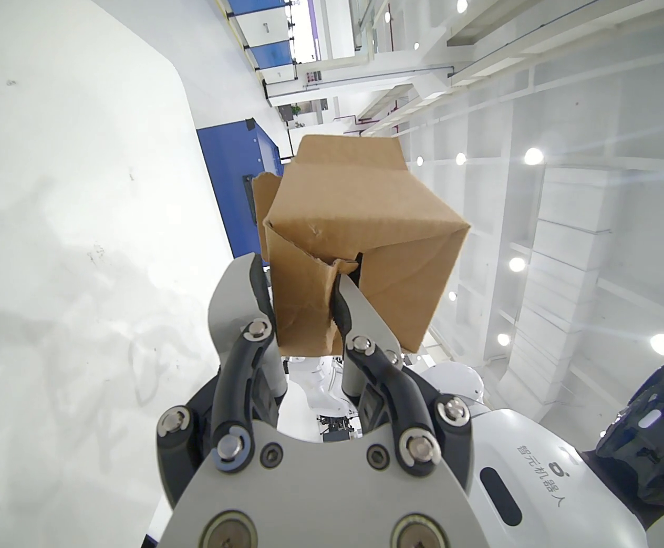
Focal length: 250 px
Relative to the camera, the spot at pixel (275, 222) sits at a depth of 11.2 centimetres.
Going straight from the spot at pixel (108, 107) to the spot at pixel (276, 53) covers 579.9 centimetres.
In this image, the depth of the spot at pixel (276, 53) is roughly 453.5 centimetres.
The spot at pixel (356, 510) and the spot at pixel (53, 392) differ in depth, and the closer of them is the spot at pixel (356, 510).
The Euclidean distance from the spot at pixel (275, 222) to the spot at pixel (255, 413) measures 7.6 centimetres.
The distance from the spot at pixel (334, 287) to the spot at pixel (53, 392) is 25.9 centimetres.
